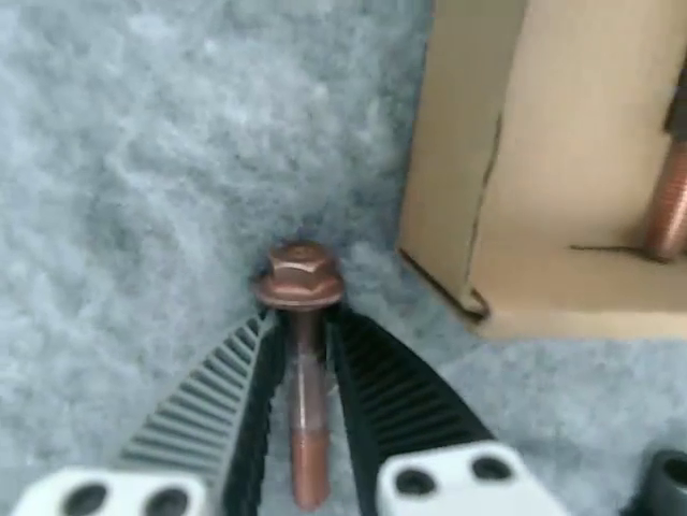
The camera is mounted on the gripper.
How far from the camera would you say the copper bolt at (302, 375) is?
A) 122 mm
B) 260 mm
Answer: A) 122 mm
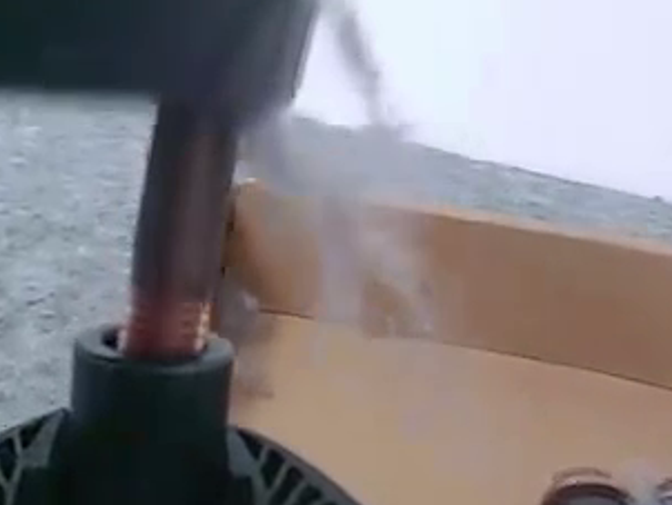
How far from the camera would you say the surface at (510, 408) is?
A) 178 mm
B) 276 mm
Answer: B) 276 mm
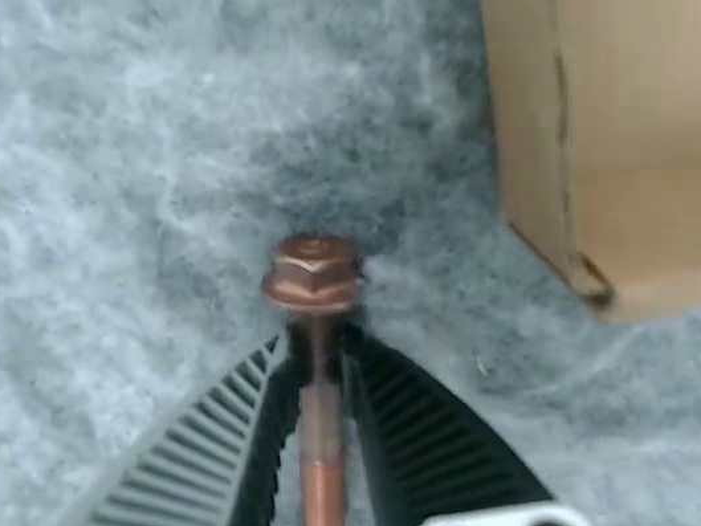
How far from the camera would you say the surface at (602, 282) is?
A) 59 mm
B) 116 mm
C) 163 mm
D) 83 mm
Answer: D) 83 mm
